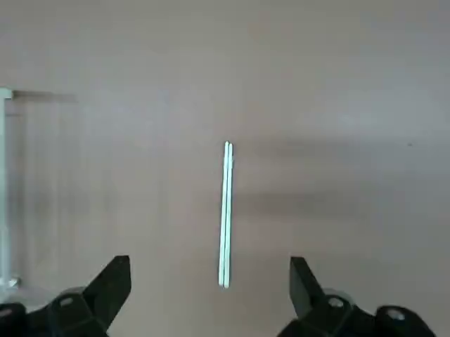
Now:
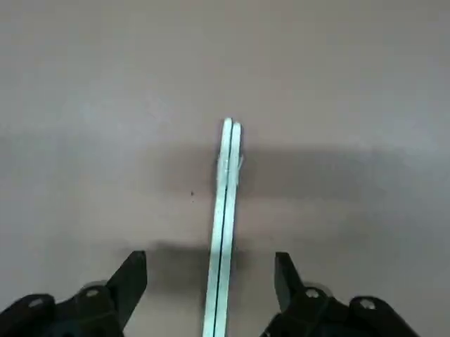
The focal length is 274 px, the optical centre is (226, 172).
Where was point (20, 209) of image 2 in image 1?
[145, 182]
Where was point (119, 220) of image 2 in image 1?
[185, 185]
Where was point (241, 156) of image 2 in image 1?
[233, 156]
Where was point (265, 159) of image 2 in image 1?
[243, 157]
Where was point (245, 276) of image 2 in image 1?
[237, 206]
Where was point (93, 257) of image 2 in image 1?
[175, 200]
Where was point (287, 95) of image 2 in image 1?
[251, 130]
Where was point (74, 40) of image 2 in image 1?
[163, 113]
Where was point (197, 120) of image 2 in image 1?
[214, 143]
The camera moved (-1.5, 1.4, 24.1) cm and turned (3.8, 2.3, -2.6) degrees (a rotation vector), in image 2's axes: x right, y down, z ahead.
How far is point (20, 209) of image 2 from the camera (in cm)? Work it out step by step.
In image 1: (145, 182)
Lens distortion: small
Corrected for the turn = (145, 182) rotated by (-3.8, -2.3, 2.6) degrees = (132, 197)
Parallax in x = 132 - 20 = 112 px
Pixels from centre = 132 - 226 = -94 px
Depth = (focal length * move right - pixels from centre * move ahead) / parallax = (274 * (-1.5) - (-94) * 24.1) / 112 = (-411 - (-2265.4)) / 112 = 1854.4 / 112 = 16.6 cm
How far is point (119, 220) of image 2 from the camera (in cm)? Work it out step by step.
In image 1: (185, 185)
Lens distortion: small
Corrected for the turn = (185, 185) rotated by (-3.8, -2.3, 2.6) degrees = (172, 201)
Parallax in x = 172 - 119 = 53 px
Pixels from centre = 172 - 226 = -54 px
Depth = (focal length * move right - pixels from centre * move ahead) / parallax = (274 * (-1.5) - (-54) * 24.1) / 53 = (-411 - (-1301.4)) / 53 = 890.4 / 53 = 16.8 cm
